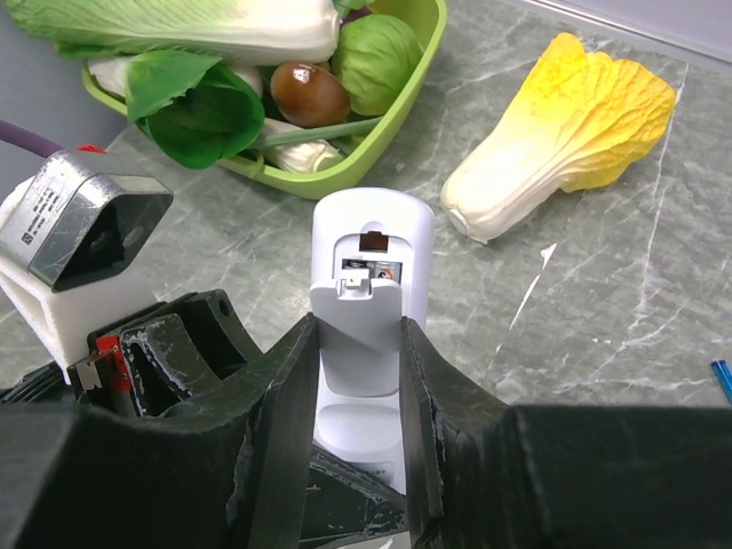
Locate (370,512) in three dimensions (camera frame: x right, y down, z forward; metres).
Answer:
(-0.002, 0.090, 0.167)

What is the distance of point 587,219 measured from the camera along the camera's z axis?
1.447 ft

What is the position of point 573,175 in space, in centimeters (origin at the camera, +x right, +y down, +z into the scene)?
(17.9, -8.7, 40.2)

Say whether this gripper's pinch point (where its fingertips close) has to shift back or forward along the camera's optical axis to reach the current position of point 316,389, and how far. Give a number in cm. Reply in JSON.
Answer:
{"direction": "back", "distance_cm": 2.4}

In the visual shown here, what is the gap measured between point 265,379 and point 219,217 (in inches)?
16.97

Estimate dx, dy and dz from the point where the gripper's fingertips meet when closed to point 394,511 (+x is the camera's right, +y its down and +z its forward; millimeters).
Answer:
(13, 72, 18)

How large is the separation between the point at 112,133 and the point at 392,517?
1.945 feet

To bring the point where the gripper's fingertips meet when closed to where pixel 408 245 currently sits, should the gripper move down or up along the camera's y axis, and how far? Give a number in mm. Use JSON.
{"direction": "up", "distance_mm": 28}

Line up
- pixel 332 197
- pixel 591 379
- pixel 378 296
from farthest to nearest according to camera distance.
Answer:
pixel 591 379
pixel 332 197
pixel 378 296

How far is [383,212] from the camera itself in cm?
15.9

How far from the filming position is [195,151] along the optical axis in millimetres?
386

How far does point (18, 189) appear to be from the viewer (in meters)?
0.136

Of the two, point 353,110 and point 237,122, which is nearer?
point 237,122

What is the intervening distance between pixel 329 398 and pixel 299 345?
0.066 m

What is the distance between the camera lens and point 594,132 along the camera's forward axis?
38.2 cm

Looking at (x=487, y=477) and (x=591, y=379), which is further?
(x=591, y=379)

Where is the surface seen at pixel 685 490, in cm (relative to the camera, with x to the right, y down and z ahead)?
(2.1, 1.5, 3.0)

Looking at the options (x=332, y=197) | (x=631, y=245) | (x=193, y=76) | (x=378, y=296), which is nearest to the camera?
(x=378, y=296)

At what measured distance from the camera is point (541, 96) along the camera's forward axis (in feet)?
1.299

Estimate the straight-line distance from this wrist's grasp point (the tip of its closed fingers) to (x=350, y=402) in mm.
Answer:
39

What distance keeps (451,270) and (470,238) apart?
3.9cm

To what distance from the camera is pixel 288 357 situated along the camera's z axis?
10.5 cm

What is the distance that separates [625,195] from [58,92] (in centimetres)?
62.0

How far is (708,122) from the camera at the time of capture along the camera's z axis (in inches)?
18.33

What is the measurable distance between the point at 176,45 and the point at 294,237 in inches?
8.11

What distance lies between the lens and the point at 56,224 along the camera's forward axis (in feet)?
0.445
